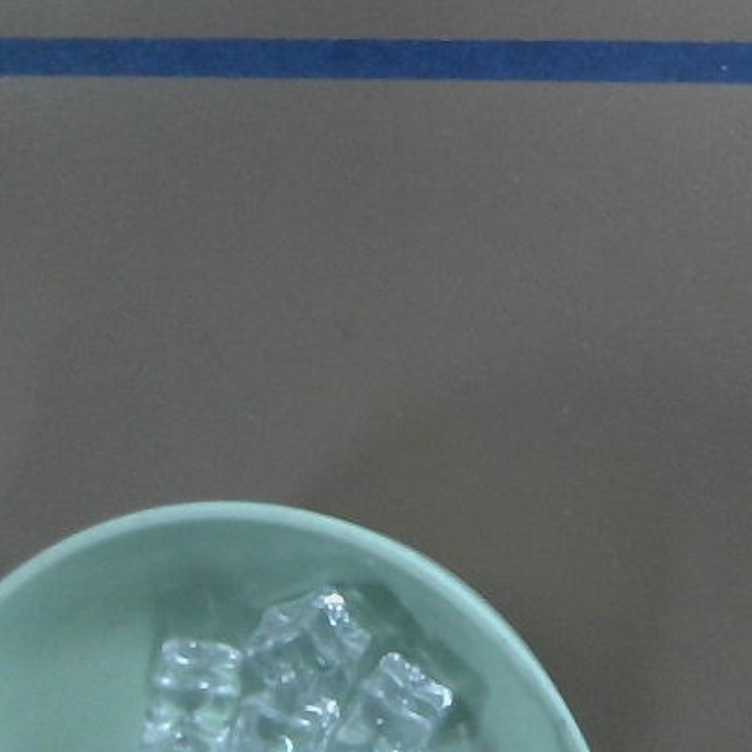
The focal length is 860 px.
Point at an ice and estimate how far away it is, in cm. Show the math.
Location: (392, 717)
Endpoints: (353, 701), (428, 743)
Size in pixels = √((428 − 353)² + (743 − 701)²) = 86 px
Real size ≈ 1.9 cm
Depth = focal length × real size ÷ size in pixels = 860 × 1.9 ÷ 86 = 19.0 cm
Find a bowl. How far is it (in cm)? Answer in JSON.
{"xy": [19, 717], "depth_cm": 17.1}
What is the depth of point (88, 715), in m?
0.182
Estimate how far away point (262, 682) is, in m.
0.191
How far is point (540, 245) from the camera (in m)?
0.200
